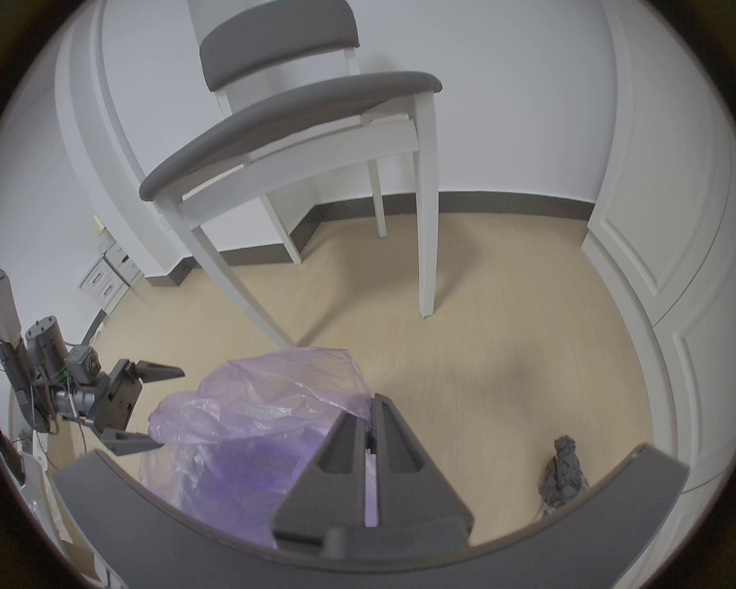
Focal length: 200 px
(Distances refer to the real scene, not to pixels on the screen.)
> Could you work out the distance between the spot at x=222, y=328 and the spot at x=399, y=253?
64.0 centimeters
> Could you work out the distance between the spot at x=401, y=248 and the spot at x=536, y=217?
59.7 centimeters
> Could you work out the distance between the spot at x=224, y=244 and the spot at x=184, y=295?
38.3 centimeters
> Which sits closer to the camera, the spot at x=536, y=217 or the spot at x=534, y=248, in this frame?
the spot at x=534, y=248
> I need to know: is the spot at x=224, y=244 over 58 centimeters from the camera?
yes
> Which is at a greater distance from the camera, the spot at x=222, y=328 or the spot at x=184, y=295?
the spot at x=184, y=295
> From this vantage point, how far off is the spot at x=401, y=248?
63.5 centimeters
